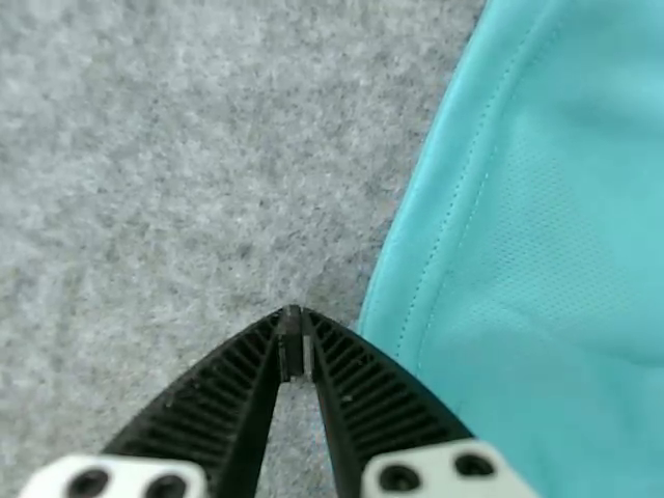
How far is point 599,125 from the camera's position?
11.9cm

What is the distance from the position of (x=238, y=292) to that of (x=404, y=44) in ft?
0.255

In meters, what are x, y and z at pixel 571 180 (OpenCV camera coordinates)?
(0.064, -0.016, 0.121)

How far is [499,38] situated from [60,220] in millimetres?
117

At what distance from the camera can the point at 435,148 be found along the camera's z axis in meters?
0.115

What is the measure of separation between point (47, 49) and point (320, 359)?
10.0 cm

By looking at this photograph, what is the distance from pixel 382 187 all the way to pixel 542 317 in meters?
0.055

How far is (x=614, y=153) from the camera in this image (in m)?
0.120

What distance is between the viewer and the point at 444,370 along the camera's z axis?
127 millimetres

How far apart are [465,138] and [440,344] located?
0.054m

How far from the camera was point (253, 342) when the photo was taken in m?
0.112

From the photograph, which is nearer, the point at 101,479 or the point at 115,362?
the point at 101,479

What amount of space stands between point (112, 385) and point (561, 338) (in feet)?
0.396

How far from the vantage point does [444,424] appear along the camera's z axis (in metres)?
0.085

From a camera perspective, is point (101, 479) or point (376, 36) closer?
point (101, 479)

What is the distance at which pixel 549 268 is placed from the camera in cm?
12.3

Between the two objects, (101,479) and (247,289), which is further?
(247,289)

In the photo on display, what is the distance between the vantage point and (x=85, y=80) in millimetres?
117

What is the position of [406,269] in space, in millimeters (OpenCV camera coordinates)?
(22, 7, 118)

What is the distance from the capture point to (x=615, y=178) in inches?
4.75

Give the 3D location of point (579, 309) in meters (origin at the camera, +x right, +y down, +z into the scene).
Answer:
(0.068, 0.018, 0.125)
